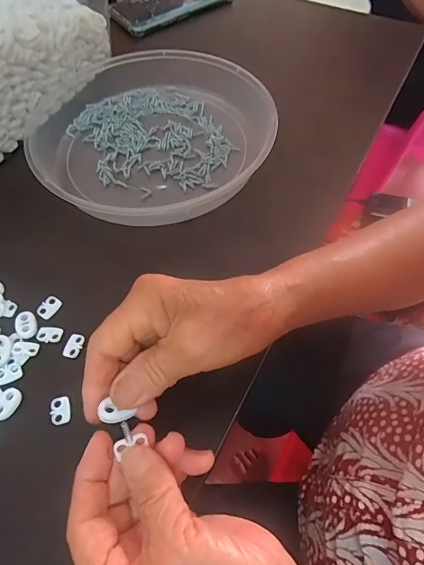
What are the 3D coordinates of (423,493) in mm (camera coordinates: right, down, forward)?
(123, 123, 238)

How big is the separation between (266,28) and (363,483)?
22.56 inches

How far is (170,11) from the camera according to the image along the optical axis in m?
0.55

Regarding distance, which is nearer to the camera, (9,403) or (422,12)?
(9,403)

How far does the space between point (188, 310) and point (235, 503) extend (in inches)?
13.09

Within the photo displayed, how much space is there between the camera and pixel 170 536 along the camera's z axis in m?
0.18

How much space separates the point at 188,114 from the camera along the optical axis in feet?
1.47

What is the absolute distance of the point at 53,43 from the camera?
0.41 meters

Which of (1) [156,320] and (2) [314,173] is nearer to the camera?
(1) [156,320]

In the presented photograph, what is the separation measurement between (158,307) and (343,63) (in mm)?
499

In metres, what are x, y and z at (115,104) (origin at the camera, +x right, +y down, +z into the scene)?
(-0.109, -0.202, 0.461)

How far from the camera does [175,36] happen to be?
21.90 inches

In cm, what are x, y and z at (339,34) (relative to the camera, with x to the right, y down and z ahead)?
(17.3, -33.6, 55.2)

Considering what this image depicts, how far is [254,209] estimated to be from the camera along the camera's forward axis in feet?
1.20

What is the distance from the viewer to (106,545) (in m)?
0.19

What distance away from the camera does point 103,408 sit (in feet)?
0.75

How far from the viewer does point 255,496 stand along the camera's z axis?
1.517 ft

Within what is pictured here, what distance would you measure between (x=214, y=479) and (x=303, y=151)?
0.70 metres

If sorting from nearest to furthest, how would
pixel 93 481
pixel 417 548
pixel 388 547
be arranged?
pixel 93 481
pixel 417 548
pixel 388 547

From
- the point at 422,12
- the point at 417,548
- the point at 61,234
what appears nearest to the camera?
the point at 417,548

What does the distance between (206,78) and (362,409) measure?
0.38 metres

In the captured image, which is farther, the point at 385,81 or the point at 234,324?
the point at 385,81

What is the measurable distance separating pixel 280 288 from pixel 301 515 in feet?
0.91
